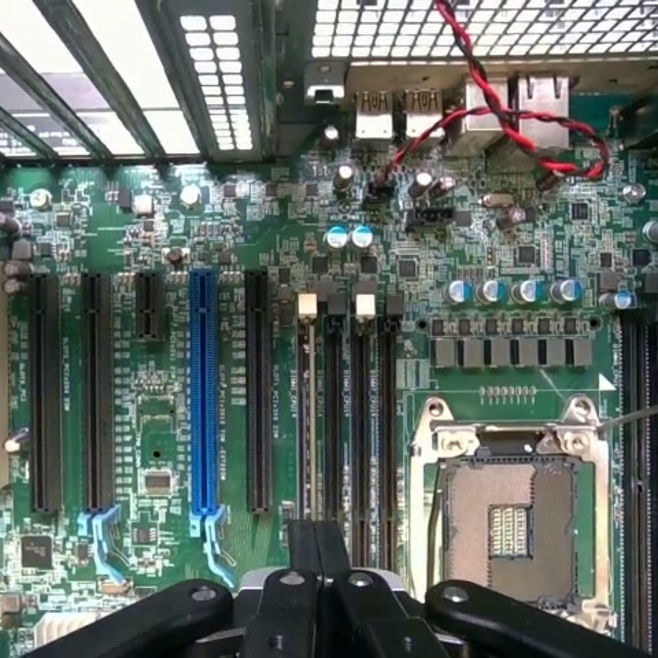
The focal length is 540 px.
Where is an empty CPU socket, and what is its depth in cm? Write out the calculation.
Location: (513, 527)
Endpoints: (443, 528), (574, 531)
Apparent size = sqrt((574 - 443)^2 + (531 - 528)^2) = 131 px
True size: about 5.0 cm
Depth = focal length * true size / apparent size = 540 * 5.0 / 131 = 20.6 cm
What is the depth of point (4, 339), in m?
0.204
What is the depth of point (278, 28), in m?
0.152
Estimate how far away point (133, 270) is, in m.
0.209
